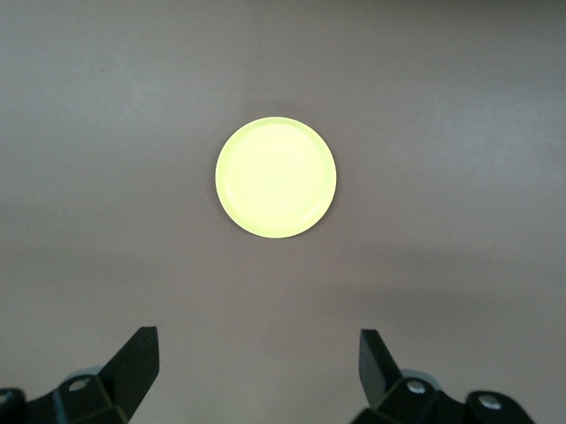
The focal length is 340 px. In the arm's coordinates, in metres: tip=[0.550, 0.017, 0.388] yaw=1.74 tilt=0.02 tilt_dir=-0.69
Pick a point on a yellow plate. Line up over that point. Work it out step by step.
Yellow plate: at (276, 168)
Spot straight below the gripper: (279, 219)
Gap right in the picture ≈ -0.003 m
Gap up in the picture ≈ 0.081 m
Picture right, in the arm's axes = (cos(yaw), sin(yaw)) = (cos(1.74), sin(1.74)) = (-0.168, 0.986)
Picture up, in the arm's axes = (-sin(yaw), cos(yaw)) = (-0.986, -0.168)
Move = gap right * picture right + gap up * picture up = -0.003 * (-0.168, 0.986) + 0.081 * (-0.986, -0.168) = (-0.079, -0.017) m
Target = tip + move = (0.550, 0.017) + (-0.079, -0.017) = (0.471, 0.000) m
Length of the move = sqrt((-0.079)^2 + (-0.017)^2) = 0.081 m
Lined up already (within 0.02 m)? 0.081 >= 0.02, so no
